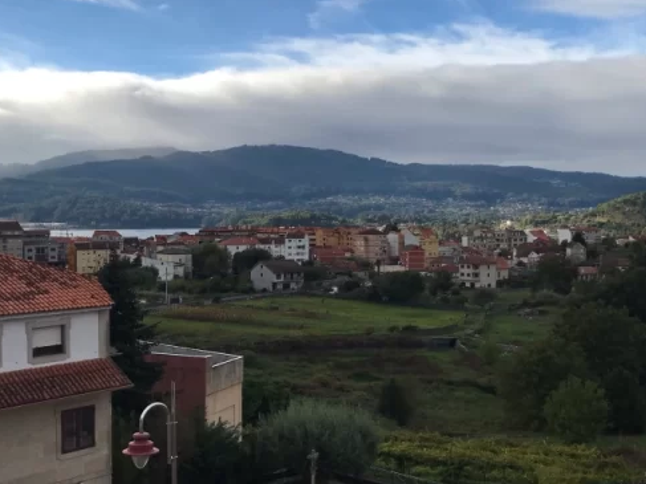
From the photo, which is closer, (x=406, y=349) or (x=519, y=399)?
(x=519, y=399)

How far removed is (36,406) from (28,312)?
7.01 feet

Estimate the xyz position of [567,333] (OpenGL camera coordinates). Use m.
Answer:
(17.23, -6.48, -53.85)

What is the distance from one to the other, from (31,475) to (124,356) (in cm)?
1316

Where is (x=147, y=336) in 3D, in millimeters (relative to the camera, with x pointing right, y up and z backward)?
(-7584, -4100, -33563)

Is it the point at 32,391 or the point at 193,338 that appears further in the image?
the point at 193,338

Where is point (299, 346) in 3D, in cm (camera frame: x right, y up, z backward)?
(-223, -990, -7247)

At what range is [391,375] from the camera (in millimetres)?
64621

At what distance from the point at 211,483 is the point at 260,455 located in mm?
1955

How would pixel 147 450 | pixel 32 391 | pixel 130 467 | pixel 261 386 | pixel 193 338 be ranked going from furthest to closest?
pixel 193 338, pixel 261 386, pixel 130 467, pixel 32 391, pixel 147 450

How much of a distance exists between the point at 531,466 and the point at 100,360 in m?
20.5

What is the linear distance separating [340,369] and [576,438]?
27184 millimetres

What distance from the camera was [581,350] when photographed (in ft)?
168

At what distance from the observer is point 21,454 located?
17.4 metres

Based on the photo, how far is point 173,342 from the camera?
6744 cm

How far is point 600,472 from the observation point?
32.3 m

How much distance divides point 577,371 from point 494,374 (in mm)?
15376

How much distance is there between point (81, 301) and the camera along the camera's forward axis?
18904 millimetres

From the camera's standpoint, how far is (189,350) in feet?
113

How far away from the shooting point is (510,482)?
3034 cm

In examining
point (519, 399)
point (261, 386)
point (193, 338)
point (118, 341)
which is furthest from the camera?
point (193, 338)

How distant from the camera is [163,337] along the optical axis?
70.2m

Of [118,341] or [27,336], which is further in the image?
[118,341]
